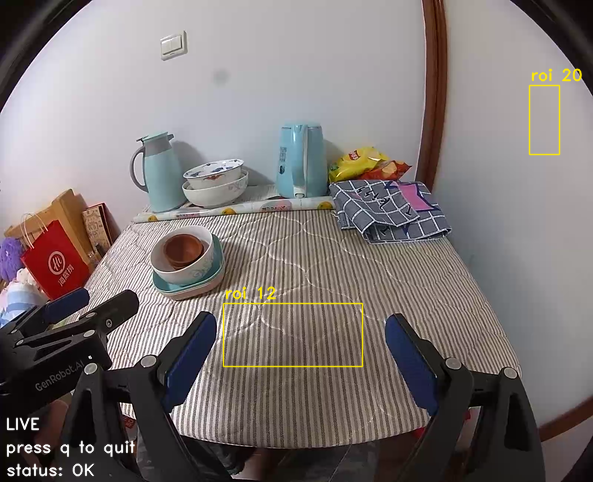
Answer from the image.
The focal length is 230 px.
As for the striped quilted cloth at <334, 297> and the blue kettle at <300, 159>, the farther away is the blue kettle.
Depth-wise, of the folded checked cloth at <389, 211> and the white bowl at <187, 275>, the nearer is the white bowl.
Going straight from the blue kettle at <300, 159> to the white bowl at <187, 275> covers 0.34 m.
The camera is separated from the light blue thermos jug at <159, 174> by 0.54 m.
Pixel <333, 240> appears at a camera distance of 0.48 m.
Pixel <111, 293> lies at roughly 0.36 m from the camera.
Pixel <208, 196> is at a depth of 0.54 m.
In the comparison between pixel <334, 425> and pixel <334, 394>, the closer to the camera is pixel <334, 425>.
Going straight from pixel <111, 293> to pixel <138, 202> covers 0.52 m.
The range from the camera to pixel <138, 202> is 0.72 m.
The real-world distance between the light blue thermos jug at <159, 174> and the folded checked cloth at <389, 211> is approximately 0.63 m.
